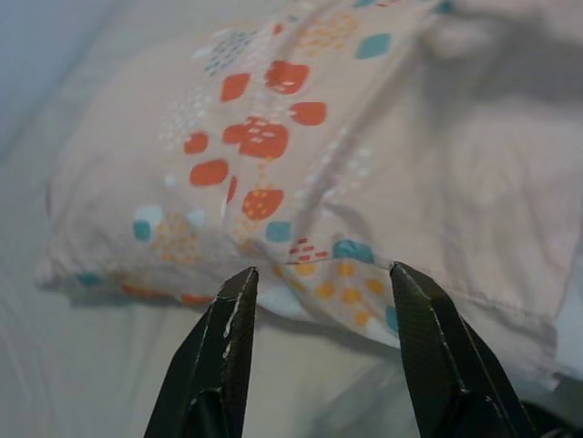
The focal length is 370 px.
distance camera to pixel column 217, row 384 (centimeters)	7.0
pixel column 515, row 172 distance from lens (centimeters)	21.5
pixel column 169, row 312 farther than pixel column 160, row 85 by (centimeters)	7.3
lens-to-pixel column 46, row 90 distance (centimeters)	81.9
depth at pixel column 219, row 332 (centimeters)	8.1
pixel column 433, row 263 z distance from camera (centimeters)	23.2
pixel column 219, row 332 / pixel column 169, row 312 distance (centimeters)	42.8
